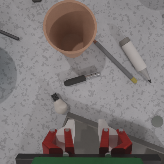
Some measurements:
Say the depth of the plug at [80, 79]. In millimetres, please. Leave out the unit.
222
How far is the pen at [115, 61] from where the picture was taken, in millimetres? Leave out the unit.
229
Find the depth of the coin at [157, 121]. In millimetres, please. Leave out the unit.
239
Need depth of the cup at [70, 27] from the camera. In millimetres, please. Leave out the unit.
209
